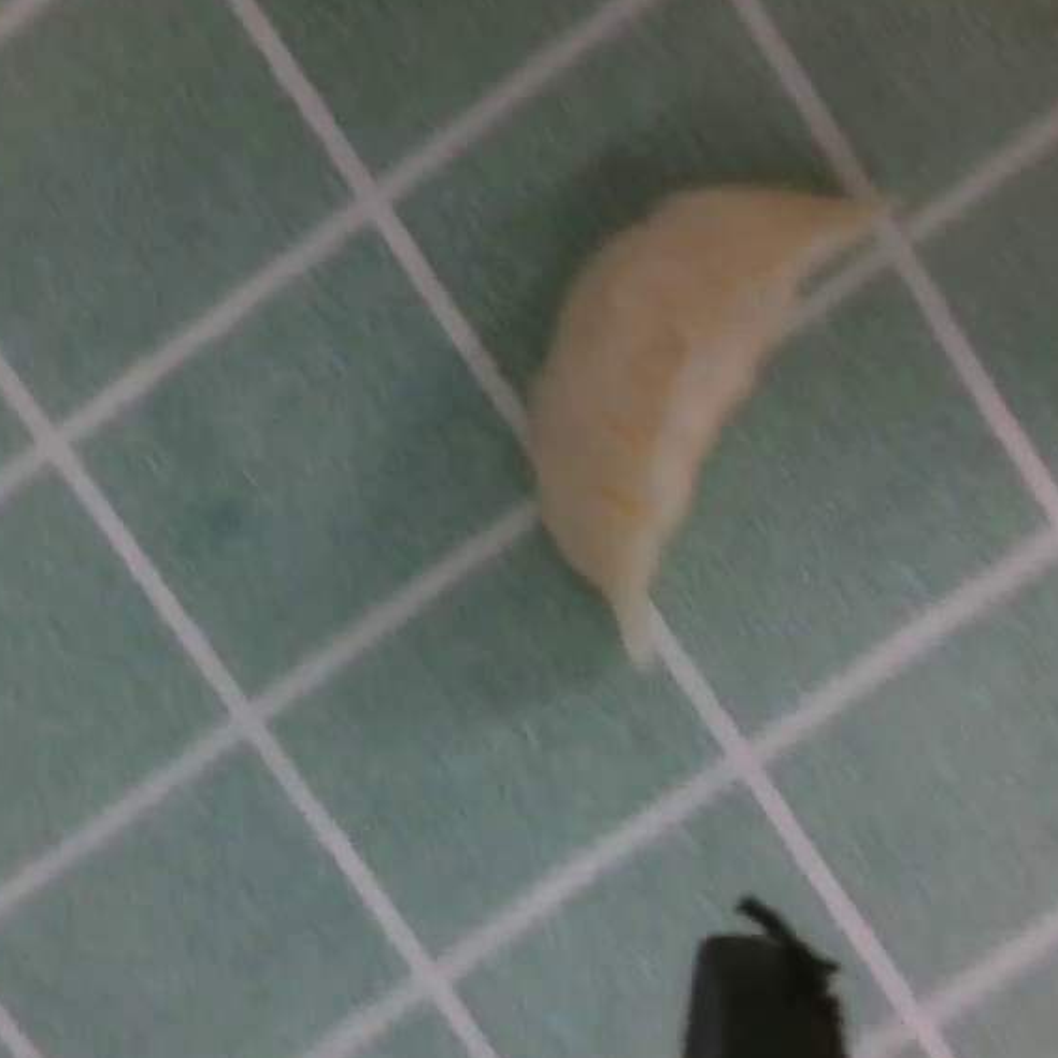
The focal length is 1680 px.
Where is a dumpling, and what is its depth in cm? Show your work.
Location: (690, 286)
Edges: (567, 559), (759, 187)
Apparent size = √((759 − 567)² + (559 − 187)²) = 419 px
Real size ≈ 4.8 cm
Distance from the camera = focal length × real size ÷ apparent size = 1680 × 4.8 ÷ 419 = 19.2 cm
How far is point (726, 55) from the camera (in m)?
0.201
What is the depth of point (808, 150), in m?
0.203
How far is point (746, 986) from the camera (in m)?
0.105
